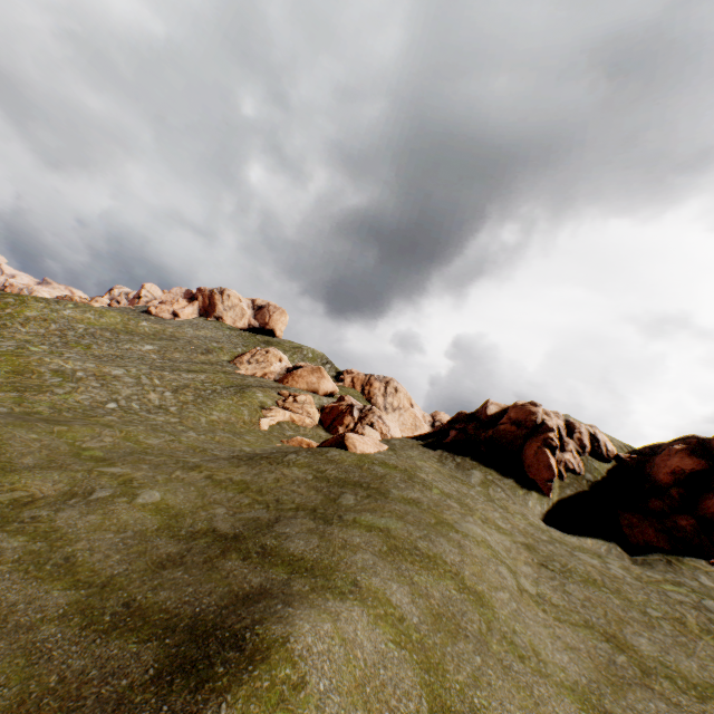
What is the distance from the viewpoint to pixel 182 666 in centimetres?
534

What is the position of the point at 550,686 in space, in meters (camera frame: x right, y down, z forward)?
(4.04, 6.88, 7.45)

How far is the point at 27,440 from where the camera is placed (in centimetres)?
1638

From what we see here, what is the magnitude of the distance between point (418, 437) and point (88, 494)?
68.3 ft

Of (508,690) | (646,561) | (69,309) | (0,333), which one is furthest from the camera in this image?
(69,309)

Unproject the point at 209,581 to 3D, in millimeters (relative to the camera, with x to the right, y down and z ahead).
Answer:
(-3275, 4981, 7910)

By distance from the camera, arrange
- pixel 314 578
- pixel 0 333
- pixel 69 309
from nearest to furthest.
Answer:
pixel 314 578
pixel 0 333
pixel 69 309

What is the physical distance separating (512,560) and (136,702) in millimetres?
11939

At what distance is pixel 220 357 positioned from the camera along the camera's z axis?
6731cm

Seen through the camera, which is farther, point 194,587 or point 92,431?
point 92,431

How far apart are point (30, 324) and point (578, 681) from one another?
2718 inches

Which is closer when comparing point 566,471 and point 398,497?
point 398,497

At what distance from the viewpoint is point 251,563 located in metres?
8.85

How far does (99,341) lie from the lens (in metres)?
53.8

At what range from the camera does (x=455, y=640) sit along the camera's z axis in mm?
7613

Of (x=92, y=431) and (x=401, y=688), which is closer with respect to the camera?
(x=401, y=688)

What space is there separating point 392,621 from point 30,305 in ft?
238

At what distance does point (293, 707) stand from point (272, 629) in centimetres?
134

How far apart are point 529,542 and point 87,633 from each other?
48.8ft

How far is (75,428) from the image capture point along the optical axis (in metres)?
19.8

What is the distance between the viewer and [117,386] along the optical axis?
111 feet

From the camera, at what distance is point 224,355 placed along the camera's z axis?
69.2 meters

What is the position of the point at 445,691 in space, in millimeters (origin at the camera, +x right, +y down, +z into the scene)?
(1569, 5912, 6316)
